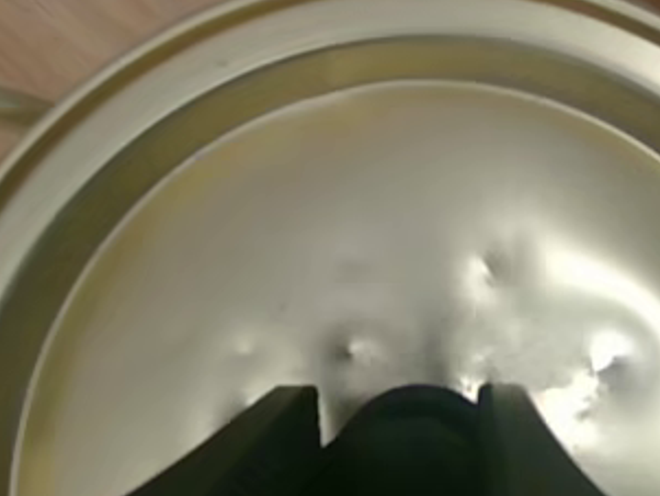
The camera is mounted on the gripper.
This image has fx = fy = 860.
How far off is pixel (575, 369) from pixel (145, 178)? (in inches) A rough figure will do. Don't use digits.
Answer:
Three inches.
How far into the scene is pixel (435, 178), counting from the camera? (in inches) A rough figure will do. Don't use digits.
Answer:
Six inches.
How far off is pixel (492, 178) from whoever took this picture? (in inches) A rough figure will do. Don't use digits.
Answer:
Six inches.
